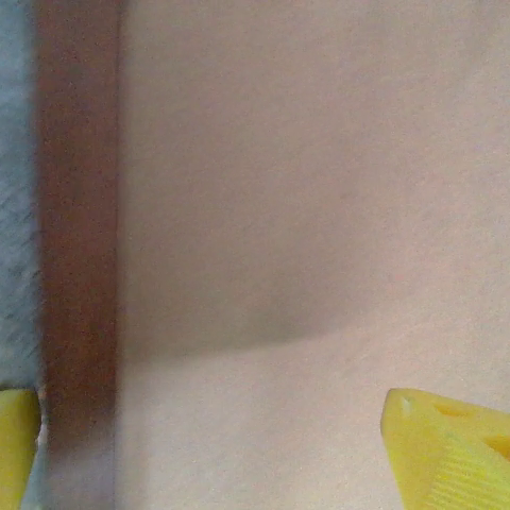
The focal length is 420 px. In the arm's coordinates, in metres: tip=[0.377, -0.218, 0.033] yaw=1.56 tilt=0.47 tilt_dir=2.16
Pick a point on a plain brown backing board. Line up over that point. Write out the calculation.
Plain brown backing board: at (78, 31)
Where the gripper would land: (186, 380)
Gap right in the picture ~ -0.023 m
Gap up in the picture ~ 0.081 m
Picture right, in the arm's axes = (cos(yaw), sin(yaw)) = (cos(1.56), sin(1.56)) = (0.011, 1.000)
Picture up, in the arm's axes = (-sin(yaw), cos(yaw)) = (-1.000, 0.011)
Move = gap right * picture right + gap up * picture up = -0.023 * (0.011, 1.000) + 0.081 * (-1.000, 0.011) = (-0.081, -0.022) m
New position = tip + move = (0.377, -0.218) + (-0.081, -0.022) = (0.296, -0.240) m
Length of the move = sqrt((-0.081)**2 + (-0.022)**2) = 0.084 m
Lined up already (within 0.02 m)? 0.084 >= 0.02, so no
